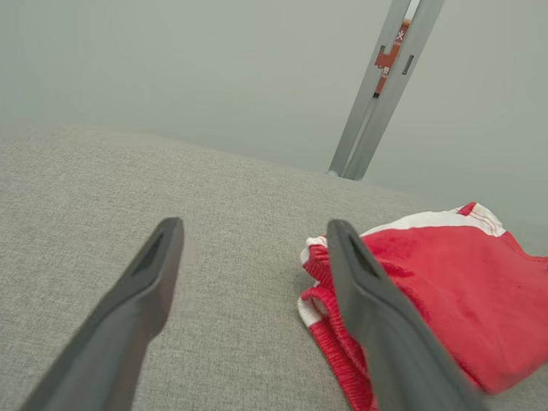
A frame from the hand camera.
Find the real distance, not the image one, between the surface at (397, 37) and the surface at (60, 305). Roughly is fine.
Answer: 68cm
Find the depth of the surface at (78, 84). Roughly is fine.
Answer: 69cm
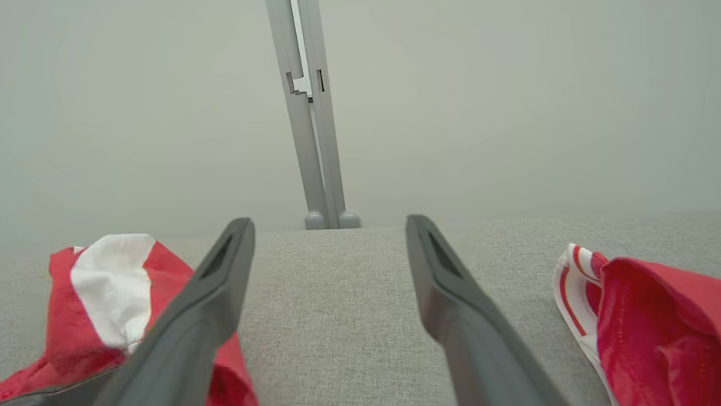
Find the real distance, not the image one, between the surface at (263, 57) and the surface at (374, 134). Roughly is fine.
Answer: 23cm
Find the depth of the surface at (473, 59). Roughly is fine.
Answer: 60cm
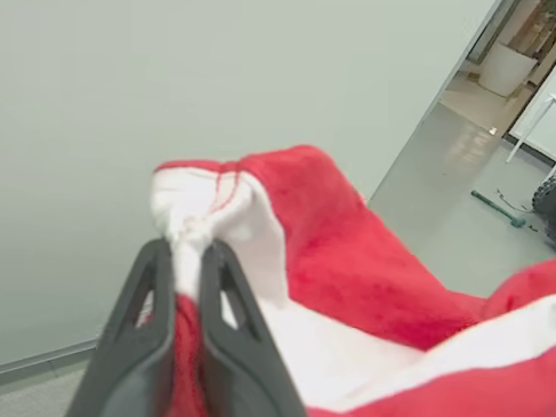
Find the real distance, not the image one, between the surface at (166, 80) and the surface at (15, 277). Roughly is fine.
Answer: 31cm
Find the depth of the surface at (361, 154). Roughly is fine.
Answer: 111cm
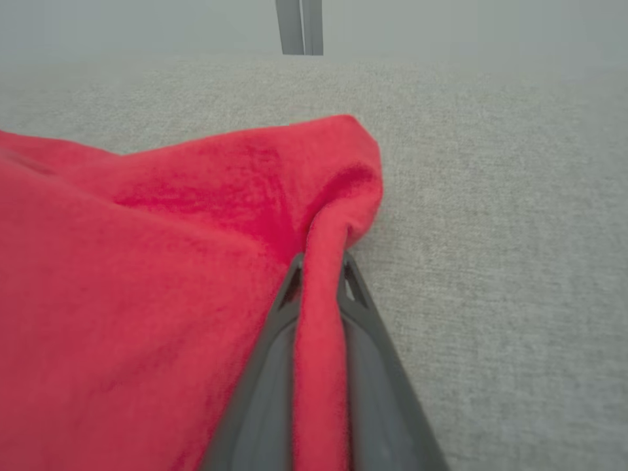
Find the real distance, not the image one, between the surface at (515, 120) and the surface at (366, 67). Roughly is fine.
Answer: 12cm
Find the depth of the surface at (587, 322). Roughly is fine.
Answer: 11cm
